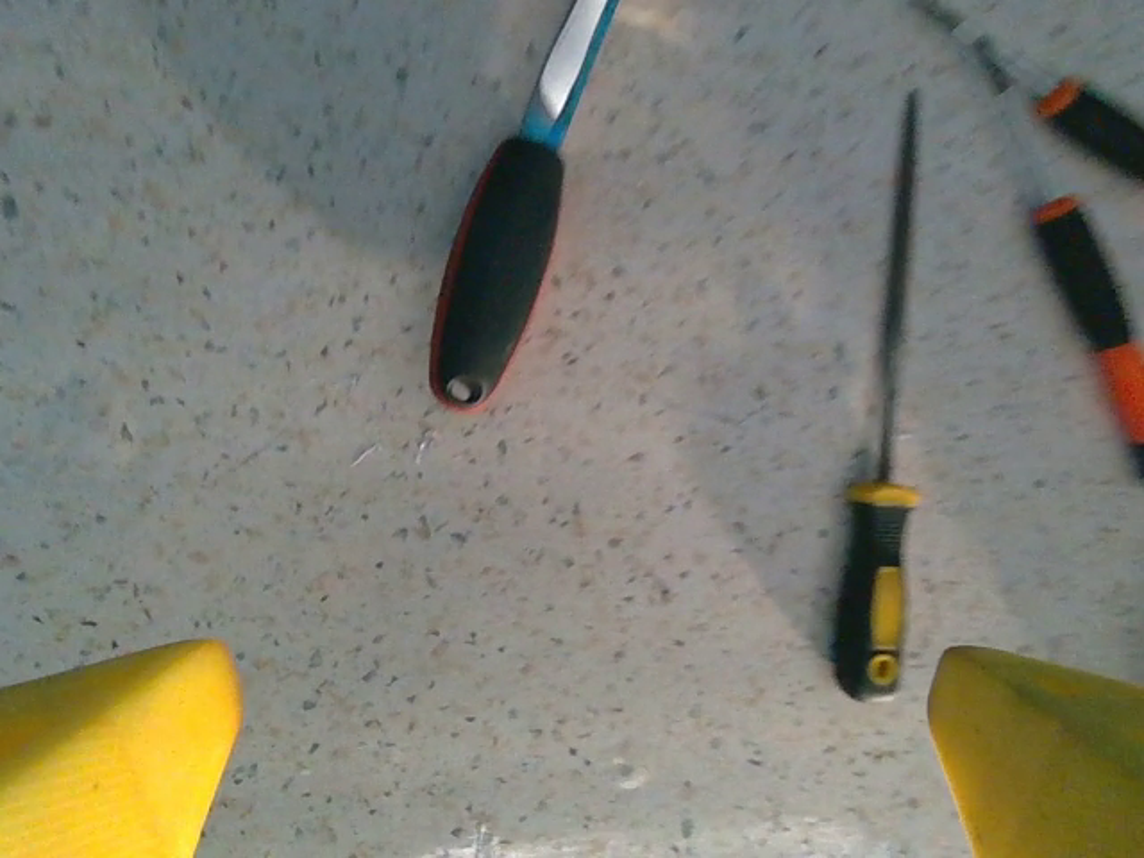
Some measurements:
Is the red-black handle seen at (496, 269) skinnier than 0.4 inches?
no
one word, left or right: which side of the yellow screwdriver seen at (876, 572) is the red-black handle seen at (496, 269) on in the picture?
left
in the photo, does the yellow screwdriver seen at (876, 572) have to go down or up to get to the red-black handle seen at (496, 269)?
up
